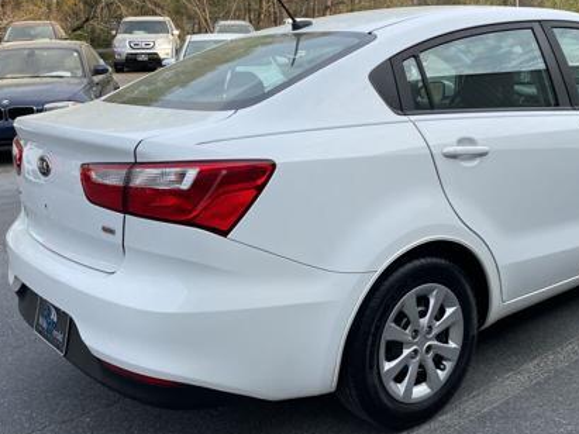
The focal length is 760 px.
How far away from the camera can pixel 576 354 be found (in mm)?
3612

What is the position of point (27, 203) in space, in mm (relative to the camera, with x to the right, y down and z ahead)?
(-1074, -54, 3233)

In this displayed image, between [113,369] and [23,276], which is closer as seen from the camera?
[113,369]

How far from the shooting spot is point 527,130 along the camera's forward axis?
128 inches

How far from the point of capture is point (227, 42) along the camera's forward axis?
3.83m

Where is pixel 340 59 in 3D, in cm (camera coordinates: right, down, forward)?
(19, -60, 291)

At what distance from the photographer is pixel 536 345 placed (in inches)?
147

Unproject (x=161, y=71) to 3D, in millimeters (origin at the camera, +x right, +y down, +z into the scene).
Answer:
(-624, -714, 3808)

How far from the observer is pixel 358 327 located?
2.74 meters

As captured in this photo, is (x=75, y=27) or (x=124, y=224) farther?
(x=75, y=27)

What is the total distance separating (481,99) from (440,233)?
26.9 inches

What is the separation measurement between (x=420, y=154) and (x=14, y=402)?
6.87ft

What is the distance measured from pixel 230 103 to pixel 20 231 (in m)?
1.18

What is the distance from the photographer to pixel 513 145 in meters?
3.17

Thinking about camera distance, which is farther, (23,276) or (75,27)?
(75,27)

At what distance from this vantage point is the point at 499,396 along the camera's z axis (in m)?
3.26

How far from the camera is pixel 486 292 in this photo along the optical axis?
3.21 m

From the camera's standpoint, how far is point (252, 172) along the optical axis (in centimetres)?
248

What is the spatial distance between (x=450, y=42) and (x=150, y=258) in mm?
1566

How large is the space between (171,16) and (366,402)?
33.2m

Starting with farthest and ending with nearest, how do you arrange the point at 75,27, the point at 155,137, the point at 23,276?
the point at 75,27 → the point at 23,276 → the point at 155,137

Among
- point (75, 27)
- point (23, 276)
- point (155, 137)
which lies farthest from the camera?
point (75, 27)

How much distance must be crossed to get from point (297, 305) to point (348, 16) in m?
1.78
